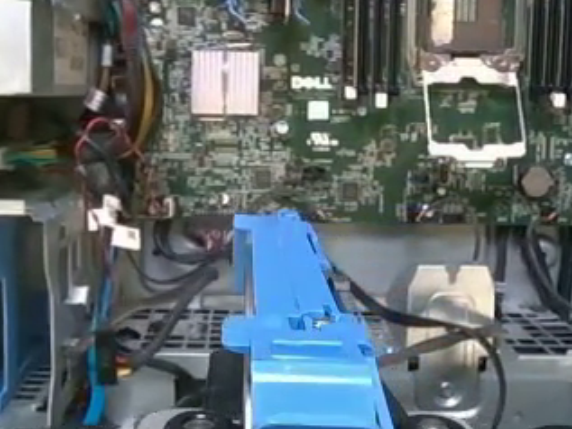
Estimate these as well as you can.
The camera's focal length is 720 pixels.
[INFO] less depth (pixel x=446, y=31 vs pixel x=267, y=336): Pixel x=267, y=336
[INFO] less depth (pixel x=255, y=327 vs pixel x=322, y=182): Pixel x=255, y=327
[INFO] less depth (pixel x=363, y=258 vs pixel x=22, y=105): Pixel x=22, y=105
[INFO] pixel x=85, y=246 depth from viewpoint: 418mm
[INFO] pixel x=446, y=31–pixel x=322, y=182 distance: 130mm
